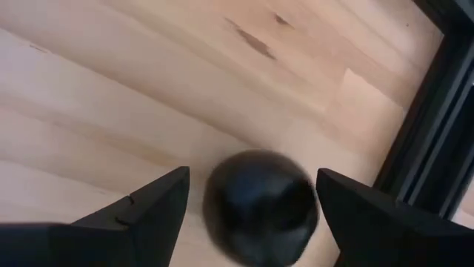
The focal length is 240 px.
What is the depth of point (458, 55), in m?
0.177
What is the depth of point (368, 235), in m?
0.073
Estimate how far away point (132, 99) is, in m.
0.117
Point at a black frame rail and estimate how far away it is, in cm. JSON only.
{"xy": [437, 127], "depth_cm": 18.3}
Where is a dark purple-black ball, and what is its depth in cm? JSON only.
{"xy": [258, 208], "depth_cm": 10.4}
